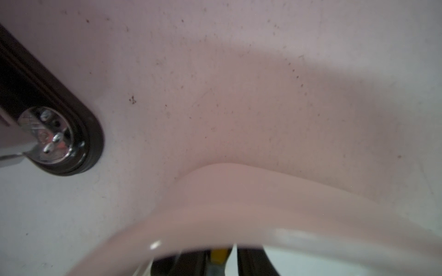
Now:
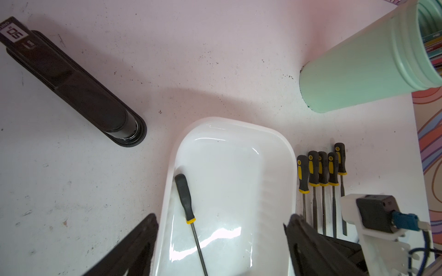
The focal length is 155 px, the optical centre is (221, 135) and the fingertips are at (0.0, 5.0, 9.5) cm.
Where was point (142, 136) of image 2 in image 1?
[89, 156]
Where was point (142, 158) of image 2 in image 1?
[98, 195]
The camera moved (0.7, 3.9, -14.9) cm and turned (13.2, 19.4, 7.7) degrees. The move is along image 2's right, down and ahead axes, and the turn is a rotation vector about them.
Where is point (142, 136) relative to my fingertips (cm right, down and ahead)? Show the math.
Same point in image 1: (89, 156)
Lens distortion: small
With the camera's turn undone = (89, 156) rotated by (-13.2, -19.4, -7.7) degrees = (-61, 253)
Shift in x = -61 - 142 = -203 px
Pixels from centre = -61 - 221 = -282 px
Depth = (focal length · move right - pixels from centre · move ahead) / shift = (155 · 0.7 - (-282) · (-14.9)) / (-203) = (108.5 - 4201.8) / (-203) = -4093.3 / (-203) = 20.2 cm
Right of the camera = (x - centre x) · depth / focal length = (142 - 221) · 20.2 / 155 = -10.3 cm
Down from the camera = (y - centre y) · depth / focal length = (136 - 135) · 20.2 / 155 = 0.1 cm
Offset = (right, down, depth) - fingertips = (-10.3, 0.1, 20.2) - (0.0, 5.0, 9.5) = (-10.3, -4.9, 10.7) cm
Would the fingertips close on that exact spot? no
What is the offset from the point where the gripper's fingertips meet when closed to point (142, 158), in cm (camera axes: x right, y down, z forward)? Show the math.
Same point in image 1: (98, 195)
Lens distortion: small
With the camera's turn undone = (98, 195) rotated by (-13.2, -19.4, -7.7) degrees = (-49, 324)
Shift in x = -49 - 142 = -191 px
Pixels from centre = -49 - 221 = -270 px
Depth = (focal length · move right - pixels from centre · move ahead) / shift = (155 · 0.7 - (-270) · (-14.9)) / (-191) = (108.5 - 4023) / (-191) = -3914.5 / (-191) = 20.5 cm
Right of the camera ≈ -10.5 cm
Down from the camera ≈ 2.8 cm
Offset = (right, down, depth) - fingertips = (-10.5, 2.8, 20.5) - (0.0, 5.0, 9.5) = (-10.5, -2.2, 11.0) cm
Would the fingertips close on that exact spot? no
